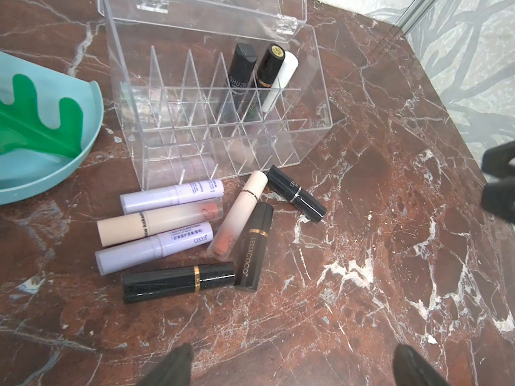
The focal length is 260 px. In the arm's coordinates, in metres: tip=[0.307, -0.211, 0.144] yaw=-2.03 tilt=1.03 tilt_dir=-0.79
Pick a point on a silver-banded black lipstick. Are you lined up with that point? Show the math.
Silver-banded black lipstick: pixel (286, 187)
Going straight down, the gripper lands at: (208, 357)
Error right in the picture ≈ 0.056 m
Error up in the picture ≈ 0.150 m
Picture right, in the arm's axes = (cos(yaw), sin(yaw)) = (cos(-2.03), sin(-2.03)) = (-0.443, -0.896)
Picture up, in the arm's axes = (-sin(yaw), cos(yaw)) = (0.896, -0.443)
Move = error right * picture right + error up * picture up = 0.056 * (-0.443, -0.896) + 0.150 * (0.896, -0.443) = (0.110, -0.117) m
Goal = tip + move = (0.307, -0.211) + (0.110, -0.117) = (0.417, -0.328) m
Distance to move = sqrt(0.110^2 + (-0.117)^2) = 0.161 m
Lined up (within 0.02 m)? 0.161 >= 0.02, so no
